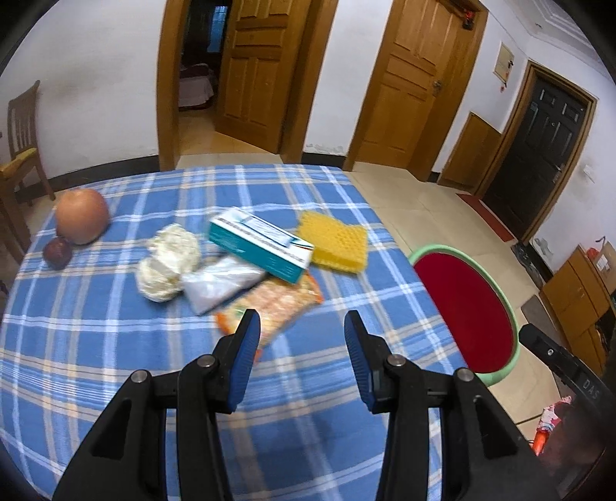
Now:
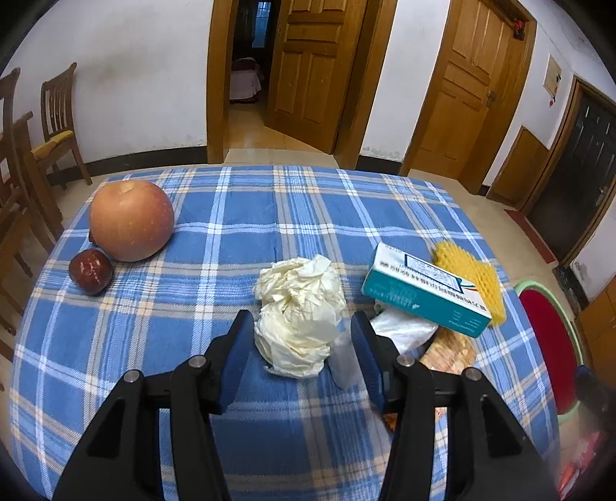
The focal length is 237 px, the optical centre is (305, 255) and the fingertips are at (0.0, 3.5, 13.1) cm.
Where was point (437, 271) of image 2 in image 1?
[273, 230]
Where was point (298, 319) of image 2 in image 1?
[152, 261]
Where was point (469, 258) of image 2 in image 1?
[335, 222]
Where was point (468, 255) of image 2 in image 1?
[334, 220]
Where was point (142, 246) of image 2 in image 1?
[87, 233]
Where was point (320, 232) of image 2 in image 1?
[205, 212]
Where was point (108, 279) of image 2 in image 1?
[68, 256]
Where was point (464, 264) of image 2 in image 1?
[326, 226]
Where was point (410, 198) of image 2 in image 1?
[296, 180]
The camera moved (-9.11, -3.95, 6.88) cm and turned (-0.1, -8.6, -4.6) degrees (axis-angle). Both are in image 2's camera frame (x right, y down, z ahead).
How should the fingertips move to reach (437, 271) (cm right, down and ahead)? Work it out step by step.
In image 1: (273, 230)
Lens distortion: too large to triangulate
Estimated depth ≈ 14.4 cm
Right of the camera ≈ 9.1 cm
Down from the camera ≈ 1.1 cm
From the fingertips = (right, down, depth) − fingertips = (9.1, 1.1, 14.4) − (0.0, 3.5, 13.1) = (9.1, -2.4, 1.3) cm
Would closing now pinch that exact spot? no
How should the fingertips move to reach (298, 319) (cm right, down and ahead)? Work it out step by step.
In image 1: (152, 261)
Lens distortion: too large to triangulate
Estimated depth ≈ 11.4 cm
Right of the camera = (x − centre x) × depth / focal length = (298 − 305) × 11.4 / 237 = -0.3 cm
Down from the camera = (y − centre y) × depth / focal length = (319 − 255) × 11.4 / 237 = 3.1 cm
From the fingertips = (right, down, depth) − fingertips = (-0.3, 3.1, 11.4) − (0.0, 3.5, 13.1) = (-0.3, -0.4, -1.7) cm
Would closing now pinch that exact spot? yes
